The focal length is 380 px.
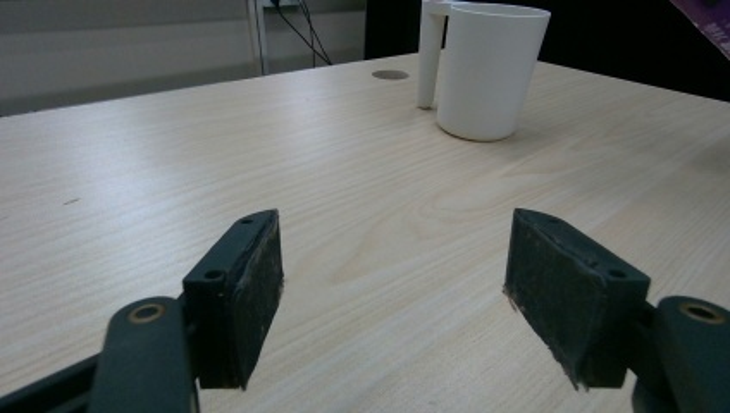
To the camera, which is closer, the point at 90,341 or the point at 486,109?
the point at 90,341

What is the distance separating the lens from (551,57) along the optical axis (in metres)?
0.965

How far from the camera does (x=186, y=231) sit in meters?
0.203

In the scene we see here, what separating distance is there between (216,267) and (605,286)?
0.232ft

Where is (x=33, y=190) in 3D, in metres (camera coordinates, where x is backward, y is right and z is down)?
(-0.233, -0.208, -0.010)

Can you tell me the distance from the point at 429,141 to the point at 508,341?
19.5 cm

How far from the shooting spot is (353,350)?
14.5 centimetres

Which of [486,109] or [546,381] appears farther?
[486,109]

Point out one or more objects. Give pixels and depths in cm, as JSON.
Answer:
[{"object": "mug", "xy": [488, 69], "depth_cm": 27.6}]

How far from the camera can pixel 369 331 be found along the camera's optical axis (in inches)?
6.01

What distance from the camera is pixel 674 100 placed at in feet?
1.362

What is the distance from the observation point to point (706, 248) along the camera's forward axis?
0.204m

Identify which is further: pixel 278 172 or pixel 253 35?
pixel 253 35

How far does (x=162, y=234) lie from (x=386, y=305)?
126 mm

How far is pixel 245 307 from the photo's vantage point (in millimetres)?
74

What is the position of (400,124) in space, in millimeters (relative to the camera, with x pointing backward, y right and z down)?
(-342, 32, -75)

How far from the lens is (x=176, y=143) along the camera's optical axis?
296mm

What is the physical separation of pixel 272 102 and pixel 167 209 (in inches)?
7.81
